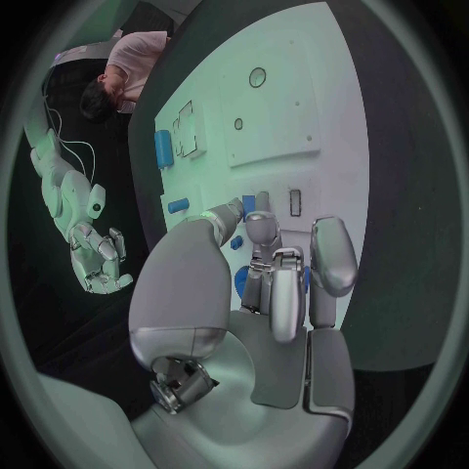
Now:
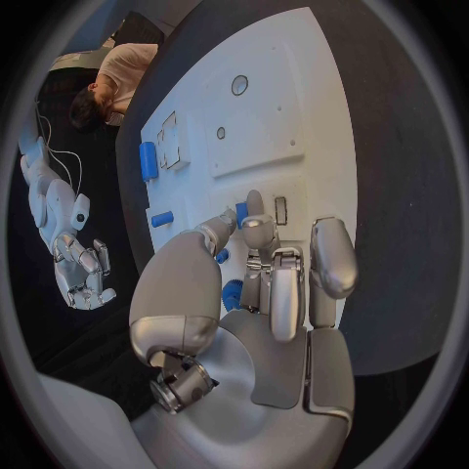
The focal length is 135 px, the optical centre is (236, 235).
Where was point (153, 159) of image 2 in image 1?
[169, 147]
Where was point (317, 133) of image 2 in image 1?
[332, 130]
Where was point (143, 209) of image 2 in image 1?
[157, 195]
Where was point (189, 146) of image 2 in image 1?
[205, 135]
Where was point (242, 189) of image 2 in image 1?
[259, 179]
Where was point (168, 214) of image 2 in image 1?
[184, 201]
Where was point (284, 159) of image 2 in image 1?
[300, 154]
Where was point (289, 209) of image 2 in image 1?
[303, 202]
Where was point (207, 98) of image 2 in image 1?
[224, 88]
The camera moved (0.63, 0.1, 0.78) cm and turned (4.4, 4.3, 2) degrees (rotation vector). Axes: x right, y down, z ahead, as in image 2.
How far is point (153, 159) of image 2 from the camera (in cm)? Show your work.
In image 1: (169, 147)
Lens distortion: too large to triangulate
Depth by eye ≈ 23.1 cm
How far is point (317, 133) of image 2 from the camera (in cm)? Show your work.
In image 1: (332, 130)
Lens distortion: too large to triangulate
Depth by eye ≈ 10.2 cm
